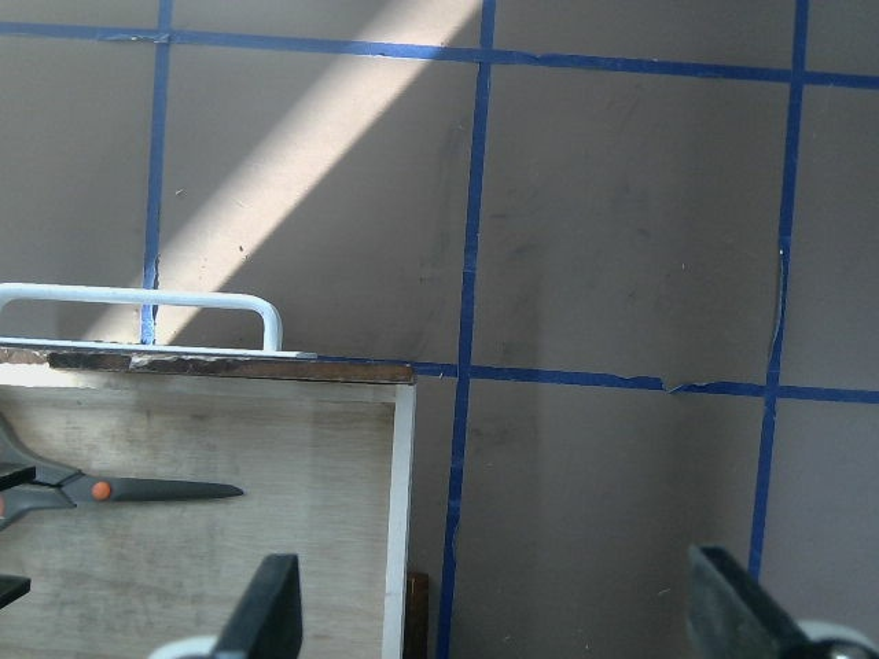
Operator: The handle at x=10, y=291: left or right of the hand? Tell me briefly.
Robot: The handle at x=10, y=291 is positioned to the gripper's left.
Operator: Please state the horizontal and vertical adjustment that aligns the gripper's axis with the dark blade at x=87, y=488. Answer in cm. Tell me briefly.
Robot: Move the gripper 21.8 centimetres left and 5.2 centimetres down.
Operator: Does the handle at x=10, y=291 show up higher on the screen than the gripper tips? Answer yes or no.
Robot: Yes.
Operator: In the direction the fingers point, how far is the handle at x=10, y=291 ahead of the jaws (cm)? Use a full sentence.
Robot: Looking down the gripper's axis, the fingertips are behind the handle at x=10, y=291 by 21.2 centimetres.
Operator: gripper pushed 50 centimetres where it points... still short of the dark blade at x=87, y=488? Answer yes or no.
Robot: no
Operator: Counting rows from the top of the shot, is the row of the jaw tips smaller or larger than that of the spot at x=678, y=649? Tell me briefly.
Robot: The row number is smaller for the jaw tips.
